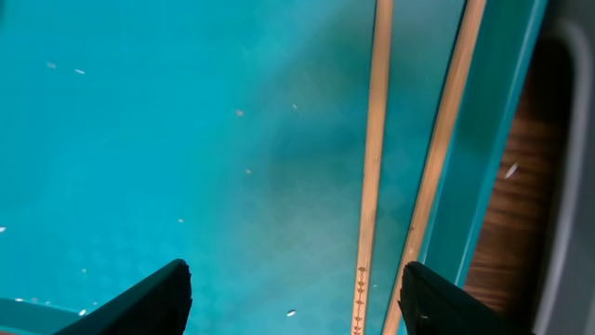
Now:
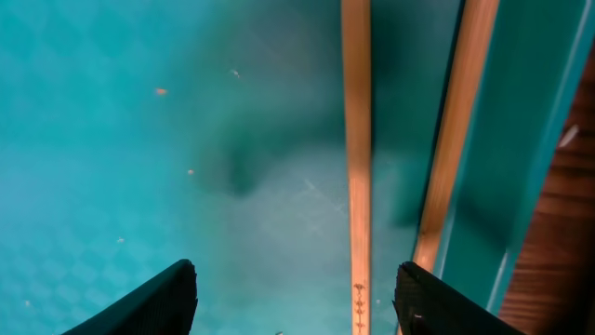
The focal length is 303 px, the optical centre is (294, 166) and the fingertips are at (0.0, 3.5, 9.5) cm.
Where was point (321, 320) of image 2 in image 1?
[328, 301]
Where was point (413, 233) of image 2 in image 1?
[405, 229]
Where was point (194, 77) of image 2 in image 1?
[264, 106]
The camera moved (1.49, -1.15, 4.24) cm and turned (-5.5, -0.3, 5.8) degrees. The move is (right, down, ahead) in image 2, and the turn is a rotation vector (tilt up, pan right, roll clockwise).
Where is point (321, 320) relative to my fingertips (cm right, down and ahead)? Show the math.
In image 1: (328, 301)
Lens distortion: small
Corrected for the turn = (328, 301) rotated by (5.5, 0.3, -5.8) degrees = (340, 264)
Disparity in y = 264 - 320 = -56 px
Pixels from centre = 264 - 166 = 98 px
Depth = (focal length * move down - pixels from centre * move ahead) / disparity = (303 * (-1.15) - 98 * 4.24) / (-56) = (-348.45 - 415.52) / (-56) = -763.97 / (-56) = 13.6 cm
Right of the camera = (x - centre x) * depth / focal length = (321 - 294) * 13.6 / 303 = 1.2 cm
Down from the camera = (y - centre y) * depth / focal length = (320 - 166) * 13.6 / 303 = 6.9 cm
Offset = (right, down, depth) - fingertips = (1.2, 6.9, 13.6) - (0.0, 3.5, 9.5) = (1.2, 3.4, 4.1) cm
Is that point where the fingertips would close? no
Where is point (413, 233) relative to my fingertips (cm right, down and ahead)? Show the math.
In image 1: (405, 229)
Lens distortion: small
Corrected for the turn = (405, 229) rotated by (5.5, 0.3, -5.8) degrees = (410, 188)
Disparity in y = 188 - 233 = -45 px
Pixels from centre = 188 - 166 = 22 px
Depth = (focal length * move down - pixels from centre * move ahead) / disparity = (303 * (-1.15) - 22 * 4.24) / (-45) = (-348.45 - 93.28) / (-45) = -441.73 / (-45) = 9.8 cm
Right of the camera = (x - centre x) * depth / focal length = (413 - 294) * 9.8 / 303 = 3.8 cm
Down from the camera = (y - centre y) * depth / focal length = (233 - 166) * 9.8 / 303 = 2.2 cm
Offset = (right, down, depth) - fingertips = (3.8, 2.2, 9.8) - (0.0, 3.5, 9.5) = (3.8, -1.3, 0.3) cm
Is that point where the fingertips would close? maybe
